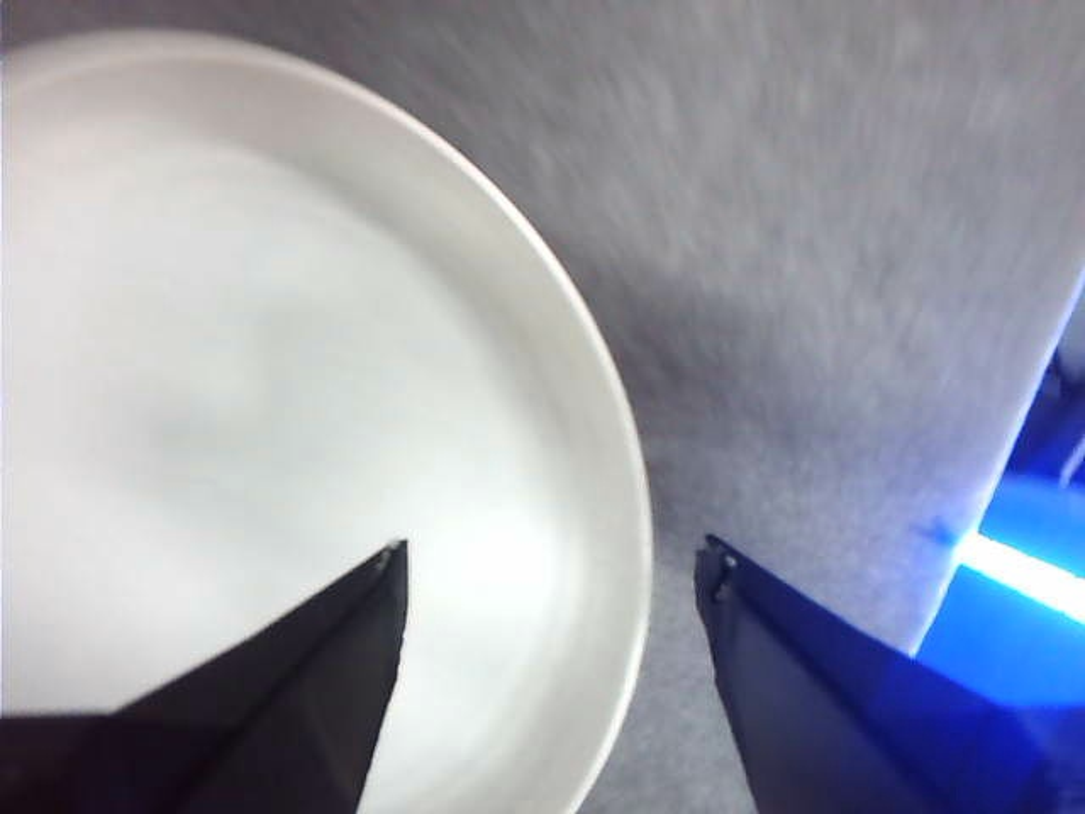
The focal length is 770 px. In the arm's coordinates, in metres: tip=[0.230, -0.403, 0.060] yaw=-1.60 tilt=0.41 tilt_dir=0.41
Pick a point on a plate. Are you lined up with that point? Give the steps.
Plate: pixel (295, 346)
Spot straight below the gripper: (590, 527)
Offset right in the image ≈ -0.074 m
Offset up in the image ≈ 0.043 m
Image right, in the arm's axes = (cos(yaw), sin(yaw)) = (cos(-1.60), sin(-1.60)) = (-0.029, -1.000)
Image up, in the arm's axes = (-sin(yaw), cos(yaw)) = (1.000, -0.029)
Move = offset right × image right + offset up × image up = -0.074 × (-0.029, -1.000) + 0.043 × (1.000, -0.029) = (0.045, 0.073) m
Target = tip + move = (0.230, -0.403) + (0.045, 0.073) = (0.275, -0.330) m
Length of the move = √(0.045² + 0.073²) = 0.086 m
Lined up (within 0.02 m)? 0.086 ≥ 0.02, so no
